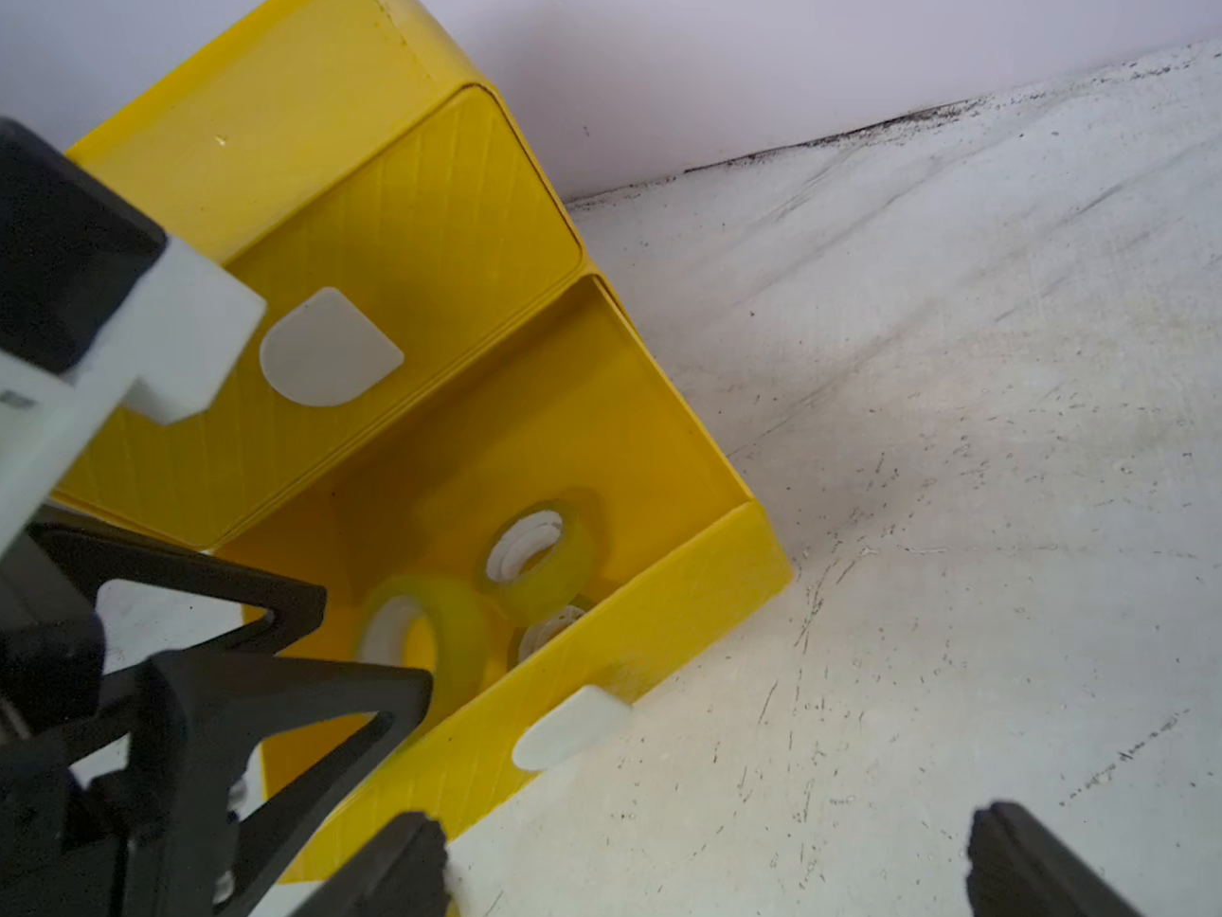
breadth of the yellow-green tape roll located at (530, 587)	44 mm.
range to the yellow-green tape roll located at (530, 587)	245 mm.
